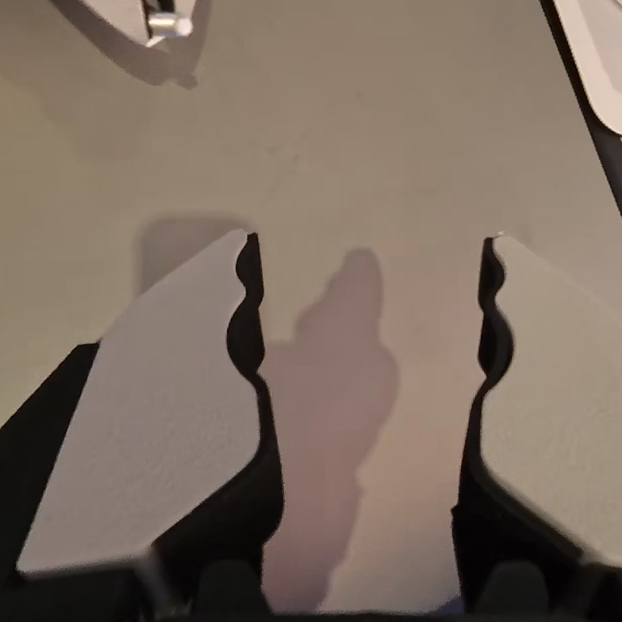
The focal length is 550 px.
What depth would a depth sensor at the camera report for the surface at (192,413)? Approx. 3.2 in
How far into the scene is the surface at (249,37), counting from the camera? Approx. 10.4 in
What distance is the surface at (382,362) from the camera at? Approx. 10.4 in
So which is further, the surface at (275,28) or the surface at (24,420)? The surface at (275,28)
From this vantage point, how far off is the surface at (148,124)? Approx. 9.8 in
